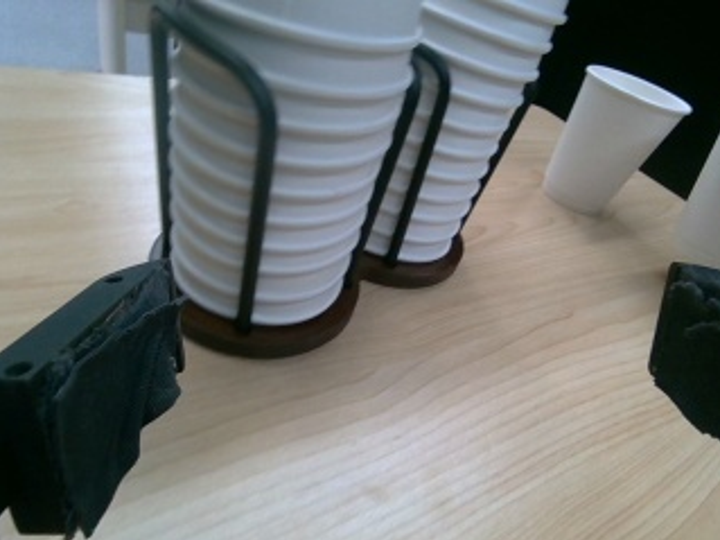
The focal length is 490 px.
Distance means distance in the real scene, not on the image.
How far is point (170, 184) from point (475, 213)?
0.824 ft

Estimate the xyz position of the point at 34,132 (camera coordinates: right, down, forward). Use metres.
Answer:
(-0.211, -0.089, 0.316)

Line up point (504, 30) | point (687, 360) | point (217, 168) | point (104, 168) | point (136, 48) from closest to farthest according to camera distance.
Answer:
point (687, 360) < point (217, 168) < point (504, 30) < point (104, 168) < point (136, 48)

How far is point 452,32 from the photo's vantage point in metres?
0.215

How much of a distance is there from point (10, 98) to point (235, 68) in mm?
292

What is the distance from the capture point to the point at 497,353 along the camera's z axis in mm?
271

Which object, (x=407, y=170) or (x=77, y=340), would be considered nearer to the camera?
(x=77, y=340)

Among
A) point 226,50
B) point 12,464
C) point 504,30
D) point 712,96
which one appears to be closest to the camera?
point 12,464

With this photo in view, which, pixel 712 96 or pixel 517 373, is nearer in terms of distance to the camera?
pixel 517 373

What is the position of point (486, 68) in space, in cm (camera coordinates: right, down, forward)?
(5.7, -9.1, 22.0)

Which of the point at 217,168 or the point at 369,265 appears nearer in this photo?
the point at 217,168

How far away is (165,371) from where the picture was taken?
3.38 inches

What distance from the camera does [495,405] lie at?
242mm

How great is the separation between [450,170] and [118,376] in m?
0.213

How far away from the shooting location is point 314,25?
0.141m

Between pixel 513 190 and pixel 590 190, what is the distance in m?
0.067

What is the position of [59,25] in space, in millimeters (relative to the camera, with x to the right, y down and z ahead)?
(-1314, -1069, 2130)

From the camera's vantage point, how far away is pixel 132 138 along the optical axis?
34.1 cm

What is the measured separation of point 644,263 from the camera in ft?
1.342

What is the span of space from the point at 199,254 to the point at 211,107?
0.212 ft

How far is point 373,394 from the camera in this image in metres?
0.227

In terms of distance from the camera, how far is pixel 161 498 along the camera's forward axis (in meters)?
0.168

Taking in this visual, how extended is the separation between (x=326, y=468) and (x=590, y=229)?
0.341 metres
